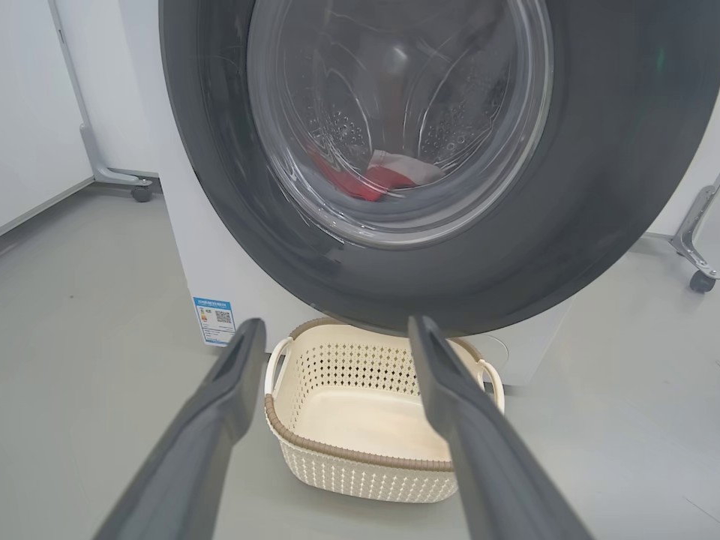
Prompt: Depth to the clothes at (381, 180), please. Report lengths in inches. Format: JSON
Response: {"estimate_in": 21}

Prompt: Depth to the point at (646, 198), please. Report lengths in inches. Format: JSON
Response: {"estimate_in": 11}

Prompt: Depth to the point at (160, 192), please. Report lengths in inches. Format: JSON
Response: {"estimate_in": 48}

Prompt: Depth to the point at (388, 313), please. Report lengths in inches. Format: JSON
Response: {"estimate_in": 17}

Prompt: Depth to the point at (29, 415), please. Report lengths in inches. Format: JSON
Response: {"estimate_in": 21}

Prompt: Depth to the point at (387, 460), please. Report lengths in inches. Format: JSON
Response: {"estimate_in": 15}

